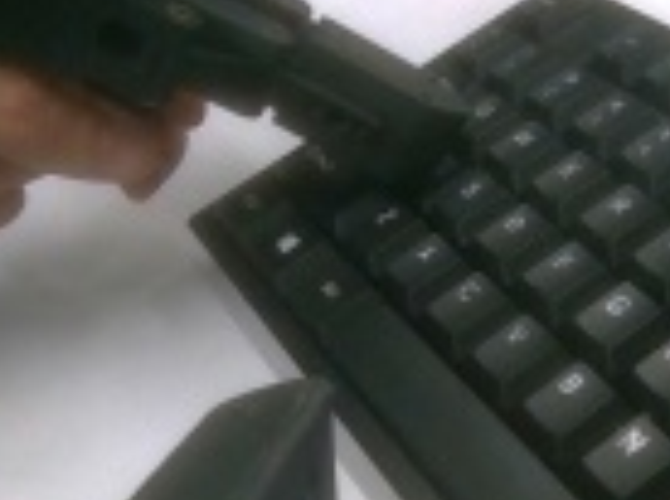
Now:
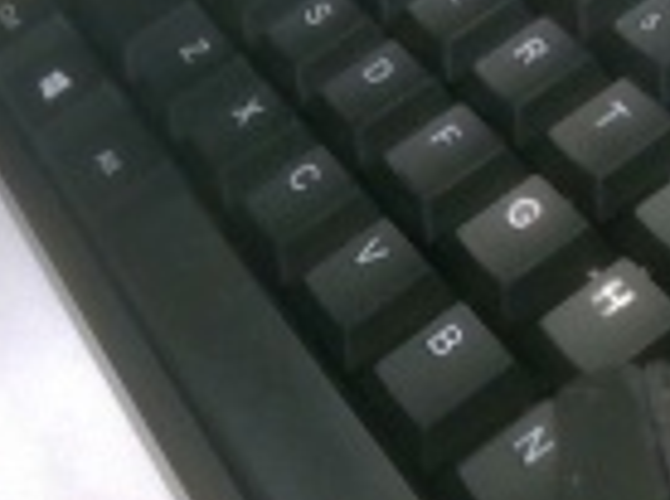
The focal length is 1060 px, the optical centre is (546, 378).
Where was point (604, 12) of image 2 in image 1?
[668, 179]
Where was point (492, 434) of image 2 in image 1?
[606, 438]
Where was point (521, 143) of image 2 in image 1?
[615, 264]
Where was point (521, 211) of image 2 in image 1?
[617, 304]
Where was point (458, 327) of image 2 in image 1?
[579, 375]
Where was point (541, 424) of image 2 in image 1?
[636, 428]
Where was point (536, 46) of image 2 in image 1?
[624, 202]
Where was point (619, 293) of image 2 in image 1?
out of view
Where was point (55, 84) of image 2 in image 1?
[288, 243]
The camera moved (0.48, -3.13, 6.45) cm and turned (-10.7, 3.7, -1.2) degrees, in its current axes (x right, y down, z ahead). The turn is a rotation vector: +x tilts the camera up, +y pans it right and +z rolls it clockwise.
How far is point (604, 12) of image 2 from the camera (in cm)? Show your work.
In image 1: (668, 179)
Lens distortion: small
With the camera's turn undone = (668, 179) rotated by (10.7, -3.7, 1.2) degrees = (610, -32)
Parallax in y = -32 - 12 = -44 px
Pixels from centre = -32 - 378 = -410 px
Depth = (focal length · move down - pixels from centre · move ahead) / parallax = (1060 · (-3.13) - (-410) · 6.45) / (-44) = (-3317.8 - (-2644.5)) / (-44) = -673.3 / (-44) = 15.3 cm
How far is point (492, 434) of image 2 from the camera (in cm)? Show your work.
In image 1: (606, 438)
Lens distortion: small
With the camera's turn undone = (606, 438) rotated by (10.7, -3.7, 1.2) degrees = (538, 240)
Parallax in y = 240 - 434 = -194 px
Pixels from centre = 240 - 378 = -138 px
Depth = (focal length · move down - pixels from centre · move ahead) / parallax = (1060 · (-3.13) - (-138) · 6.45) / (-194) = (-3317.8 - (-890.1)) / (-194) = -2427.7 / (-194) = 12.5 cm
